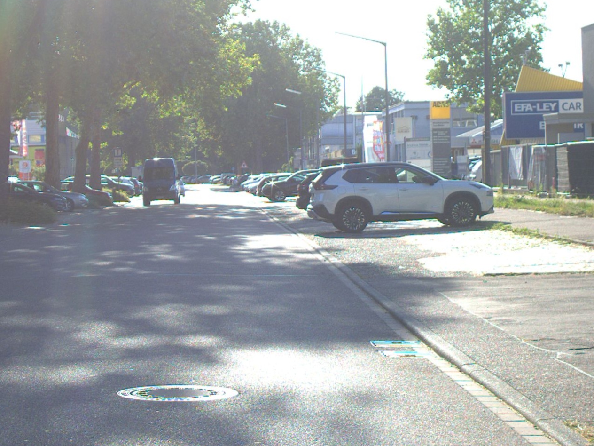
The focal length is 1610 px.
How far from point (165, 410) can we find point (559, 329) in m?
6.08

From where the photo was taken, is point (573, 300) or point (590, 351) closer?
point (590, 351)

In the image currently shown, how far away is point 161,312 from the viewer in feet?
60.1

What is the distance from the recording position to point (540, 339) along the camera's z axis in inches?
586

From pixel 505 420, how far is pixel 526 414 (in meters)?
0.36

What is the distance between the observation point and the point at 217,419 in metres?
10.3

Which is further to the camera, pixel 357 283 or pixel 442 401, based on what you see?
pixel 357 283

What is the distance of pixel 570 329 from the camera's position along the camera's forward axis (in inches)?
619

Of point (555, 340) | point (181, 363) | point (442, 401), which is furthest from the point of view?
point (555, 340)

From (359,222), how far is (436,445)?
99.3 ft

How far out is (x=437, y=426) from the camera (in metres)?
10.2

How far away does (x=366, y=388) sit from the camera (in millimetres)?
12023

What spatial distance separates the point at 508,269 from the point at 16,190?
116ft

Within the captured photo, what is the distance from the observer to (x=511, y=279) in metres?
21.8

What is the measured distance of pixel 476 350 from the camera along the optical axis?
1427 cm

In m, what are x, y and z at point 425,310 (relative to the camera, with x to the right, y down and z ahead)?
(1.44, 0.97, 18.13)

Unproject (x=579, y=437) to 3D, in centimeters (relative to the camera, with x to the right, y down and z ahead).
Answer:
(166, 125, 958)

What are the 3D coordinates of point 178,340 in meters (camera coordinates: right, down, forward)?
(-1.12, 1.11, 15.31)

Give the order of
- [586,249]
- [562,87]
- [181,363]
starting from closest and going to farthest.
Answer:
[181,363]
[586,249]
[562,87]

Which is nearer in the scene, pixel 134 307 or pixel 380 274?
pixel 134 307

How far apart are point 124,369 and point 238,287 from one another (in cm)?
881

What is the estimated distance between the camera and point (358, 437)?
31.8 feet

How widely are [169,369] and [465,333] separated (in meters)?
3.68
